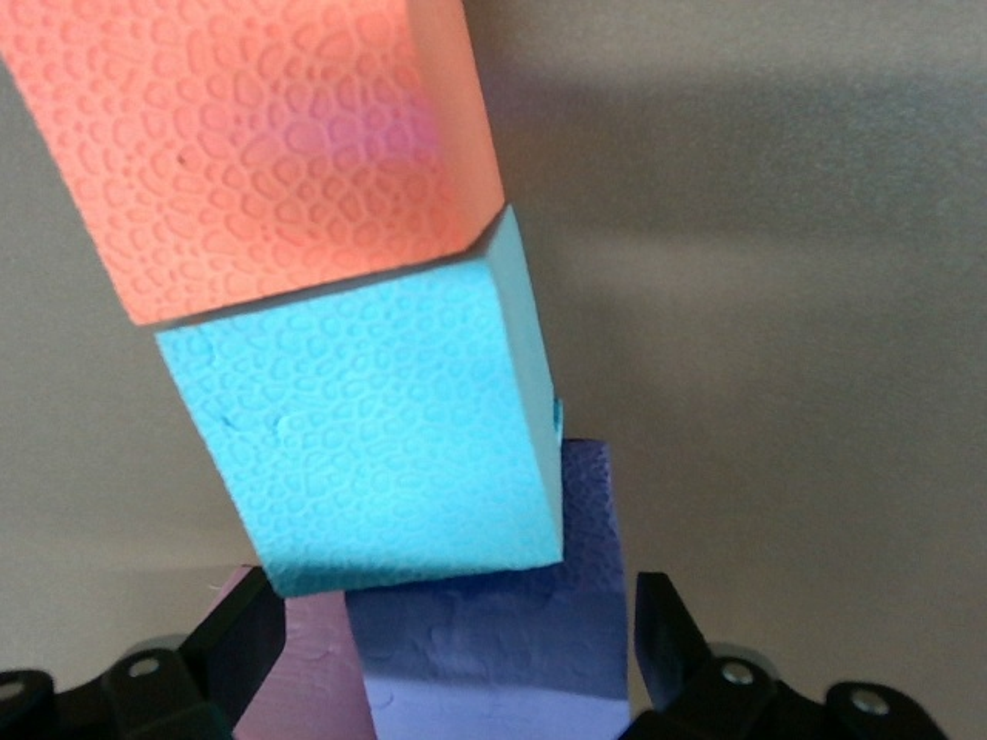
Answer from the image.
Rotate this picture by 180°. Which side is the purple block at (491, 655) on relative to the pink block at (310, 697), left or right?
left
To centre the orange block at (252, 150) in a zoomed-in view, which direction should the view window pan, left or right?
left
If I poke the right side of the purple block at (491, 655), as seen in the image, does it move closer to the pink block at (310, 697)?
yes
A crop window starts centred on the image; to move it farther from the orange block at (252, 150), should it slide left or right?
right
